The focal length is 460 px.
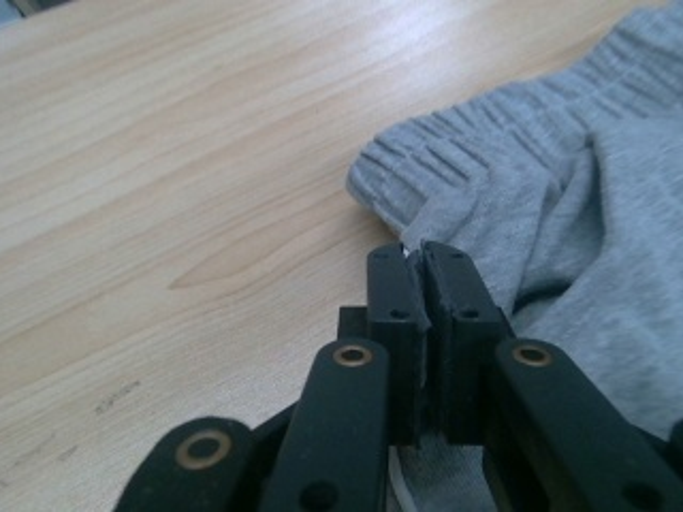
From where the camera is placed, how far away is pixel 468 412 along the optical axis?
3.16 inches

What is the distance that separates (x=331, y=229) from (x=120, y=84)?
125 millimetres

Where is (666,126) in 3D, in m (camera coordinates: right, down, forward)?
(0.110, -0.044, 0.149)

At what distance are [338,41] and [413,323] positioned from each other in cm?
17.5

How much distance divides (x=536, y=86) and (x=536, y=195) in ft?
0.216

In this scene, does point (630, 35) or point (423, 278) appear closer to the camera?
point (423, 278)

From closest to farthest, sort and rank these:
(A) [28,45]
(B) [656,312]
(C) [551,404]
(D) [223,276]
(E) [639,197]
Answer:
(C) [551,404]
(B) [656,312]
(E) [639,197]
(D) [223,276]
(A) [28,45]

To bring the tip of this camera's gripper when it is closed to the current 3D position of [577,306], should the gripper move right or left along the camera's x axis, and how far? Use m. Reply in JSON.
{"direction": "right", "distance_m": 0.037}

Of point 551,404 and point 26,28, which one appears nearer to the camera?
point 551,404

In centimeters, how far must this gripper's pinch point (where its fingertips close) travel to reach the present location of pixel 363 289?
4.2

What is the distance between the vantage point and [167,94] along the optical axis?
0.675 feet

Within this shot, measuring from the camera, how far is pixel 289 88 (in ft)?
0.664

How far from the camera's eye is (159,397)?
0.143m

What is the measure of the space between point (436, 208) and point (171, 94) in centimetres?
13.8

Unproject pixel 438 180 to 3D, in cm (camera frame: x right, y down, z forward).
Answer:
(3.1, -2.4, 14.6)

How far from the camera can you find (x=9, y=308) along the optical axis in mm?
162

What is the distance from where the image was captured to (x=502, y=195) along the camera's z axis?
0.436 feet

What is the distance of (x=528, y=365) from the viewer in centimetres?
6.8

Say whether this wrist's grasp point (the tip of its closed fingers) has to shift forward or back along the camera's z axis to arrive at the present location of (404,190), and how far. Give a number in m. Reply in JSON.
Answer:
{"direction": "forward", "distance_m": 0.037}

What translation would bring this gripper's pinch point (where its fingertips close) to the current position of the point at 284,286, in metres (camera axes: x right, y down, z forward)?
(-0.035, 0.003, 0.044)

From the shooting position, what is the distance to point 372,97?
196mm

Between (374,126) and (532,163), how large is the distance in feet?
0.213

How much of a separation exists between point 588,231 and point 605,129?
44mm

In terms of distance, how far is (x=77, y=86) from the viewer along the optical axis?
213 mm

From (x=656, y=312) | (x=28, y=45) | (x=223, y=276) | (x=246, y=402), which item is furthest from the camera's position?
(x=28, y=45)

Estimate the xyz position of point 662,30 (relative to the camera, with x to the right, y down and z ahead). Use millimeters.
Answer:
(124, -87, 170)
